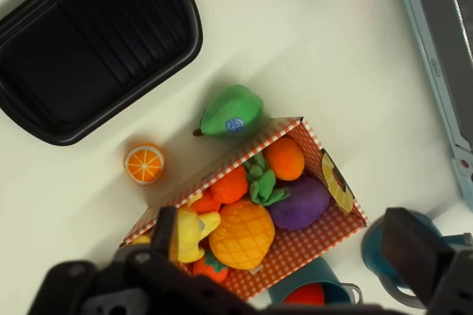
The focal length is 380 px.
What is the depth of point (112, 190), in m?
0.536
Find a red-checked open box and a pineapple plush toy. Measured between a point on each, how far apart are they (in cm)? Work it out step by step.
Red-checked open box: pixel (301, 247), depth ≈ 51.3 cm
Pineapple plush toy: pixel (241, 234), depth ≈ 49.0 cm
Gap across the image ≈ 8.5 cm
Depth gap = 51.3 − 49.0 = 2.3 cm
Total distance = √(gap across the image² + depth gap²) = √(8.5² + 2.3²) = 8.8 cm
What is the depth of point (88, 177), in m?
0.524
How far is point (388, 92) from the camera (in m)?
0.521
